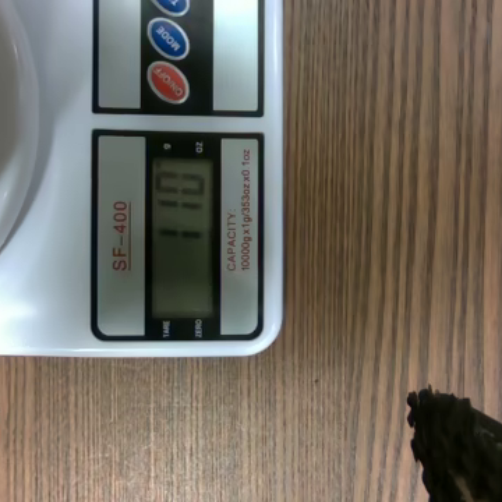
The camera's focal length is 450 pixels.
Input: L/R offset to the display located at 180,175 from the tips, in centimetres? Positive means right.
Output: -1.1
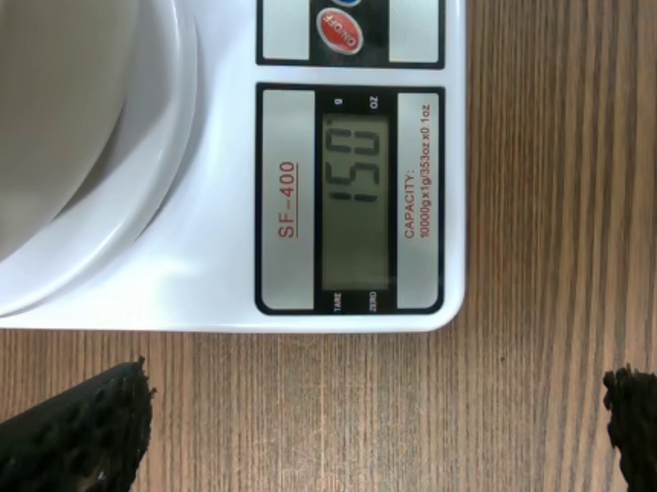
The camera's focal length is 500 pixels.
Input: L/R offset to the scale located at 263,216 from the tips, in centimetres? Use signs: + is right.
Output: -3.7
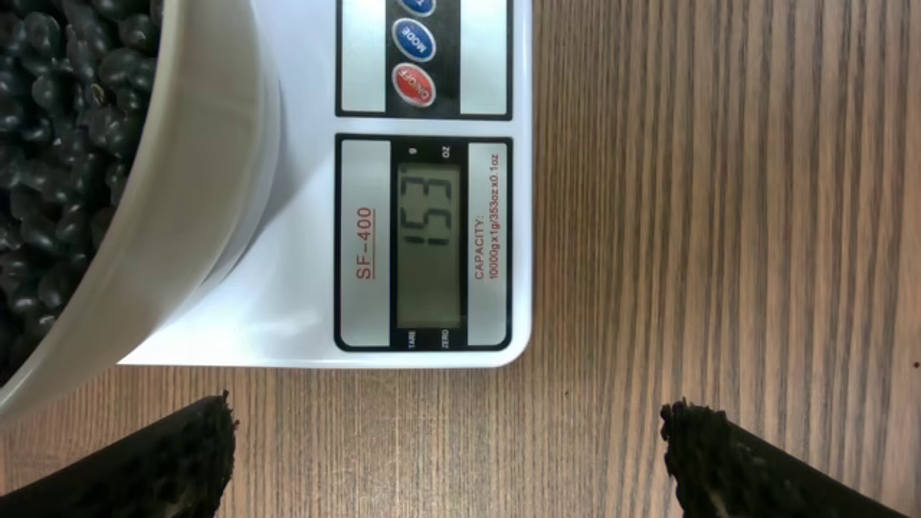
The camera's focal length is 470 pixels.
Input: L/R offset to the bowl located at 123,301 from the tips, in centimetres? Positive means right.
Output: -6.1
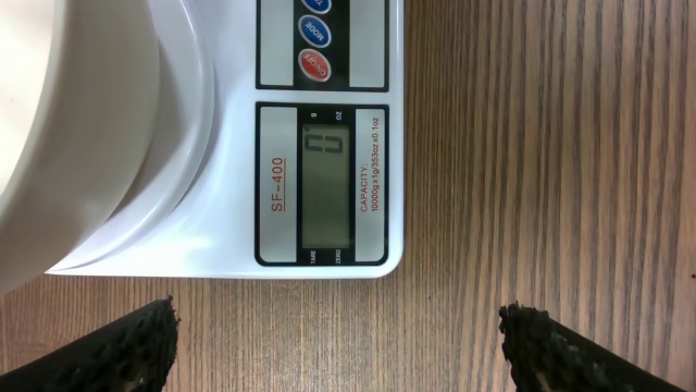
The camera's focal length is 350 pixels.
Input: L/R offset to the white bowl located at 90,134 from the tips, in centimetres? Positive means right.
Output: -5.8
